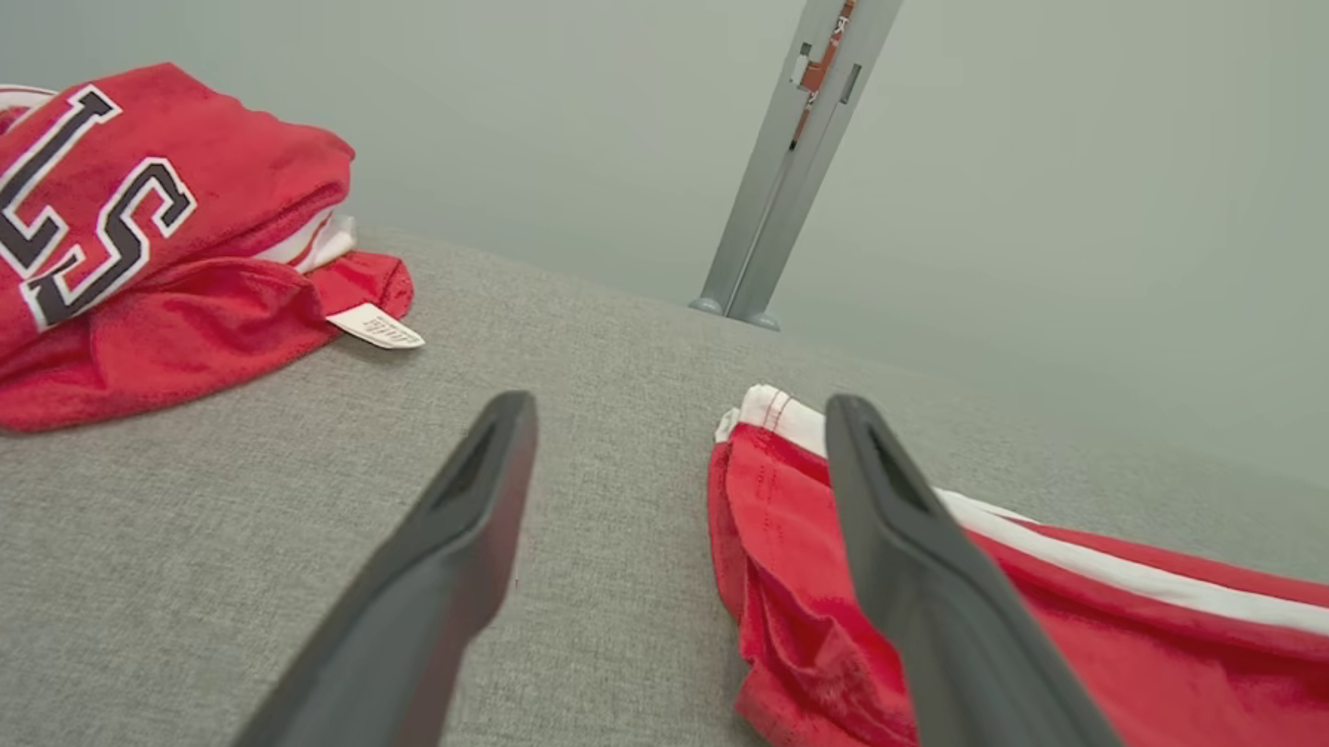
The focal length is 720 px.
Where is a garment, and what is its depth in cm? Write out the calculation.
Position in the image: (61, 280)
Opposite edges: (62, 92), (116, 415)
Apparent size = √((116 − 62)² + (415 − 92)²) = 327 px
Physical size ≈ 10.9 cm
Depth = focal length × physical size ÷ apparent size = 720 × 10.9 ÷ 327 = 24.0 cm
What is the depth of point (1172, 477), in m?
0.440
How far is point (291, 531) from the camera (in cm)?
21.9
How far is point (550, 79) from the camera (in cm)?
65.3
